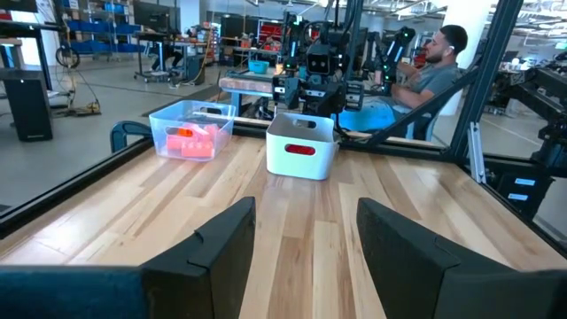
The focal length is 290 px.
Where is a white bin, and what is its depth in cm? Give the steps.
Pixel: (302, 145)
Opposite edges: (267, 141), (335, 150)
Apparent size = √((335 − 267)² + (150 − 141)²) = 69 px
Actual size ≈ 12.7 cm
Distance from the camera = focal length × actual size ÷ apparent size = 290 × 12.7 ÷ 69 = 53.4 cm
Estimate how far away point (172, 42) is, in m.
4.267
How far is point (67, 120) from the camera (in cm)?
313.8
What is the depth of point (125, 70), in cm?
513.9
